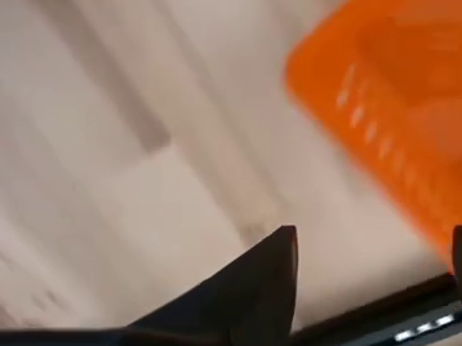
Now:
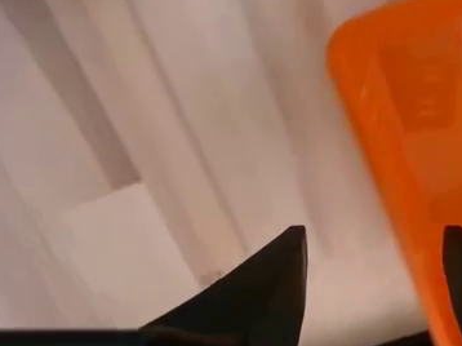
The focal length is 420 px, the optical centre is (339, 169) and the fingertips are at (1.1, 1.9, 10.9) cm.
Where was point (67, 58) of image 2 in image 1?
[87, 31]
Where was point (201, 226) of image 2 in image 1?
[235, 181]
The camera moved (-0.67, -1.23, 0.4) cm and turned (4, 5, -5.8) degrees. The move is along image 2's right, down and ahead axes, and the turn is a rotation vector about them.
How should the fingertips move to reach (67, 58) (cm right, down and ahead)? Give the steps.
In image 1: (87, 31)
Lens distortion: small
Corrected for the turn = (87, 31) rotated by (-4, -5, 5.8) degrees = (56, 29)
Disparity in y = 29 - 58 = -29 px
Pixels from centre = 29 - 169 = -140 px
Depth = (focal length * move down - pixels from centre * move ahead) / disparity = (420 * (-1.23) - (-140) * 0.4) / (-29) = (-516.6 - (-56)) / (-29) = -460.6 / (-29) = 15.9 cm
Right of the camera = (x - centre x) * depth / focal length = (67 - 339) * 15.9 / 420 = -10.3 cm
Down from the camera = (y - centre y) * depth / focal length = (58 - 169) * 15.9 / 420 = -4.2 cm
Offset = (right, down, depth) - fingertips = (-10.3, -4.2, 15.9) - (1.1, 1.9, 10.9) = (-11.4, -6.1, 5.0) cm
Between the fingers? no
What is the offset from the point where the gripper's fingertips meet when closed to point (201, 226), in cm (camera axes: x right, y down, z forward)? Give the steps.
In image 1: (235, 181)
Lens distortion: small
Corrected for the turn = (235, 181) rotated by (-4, -5, 5.8) degrees = (193, 198)
Disparity in y = 198 - 226 = -28 px
Pixels from centre = 198 - 169 = 29 px
Depth = (focal length * move down - pixels from centre * move ahead) / disparity = (420 * (-1.23) - 29 * 0.4) / (-28) = (-516.6 - 11.6) / (-28) = -528.2 / (-28) = 18.9 cm
Right of the camera = (x - centre x) * depth / focal length = (201 - 339) * 18.9 / 420 = -6.2 cm
Down from the camera = (y - centre y) * depth / focal length = (226 - 169) * 18.9 / 420 = 2.6 cm
Offset = (right, down, depth) - fingertips = (-6.2, 2.6, 18.9) - (1.1, 1.9, 10.9) = (-7.3, 0.7, 8.0) cm
Between the fingers? no
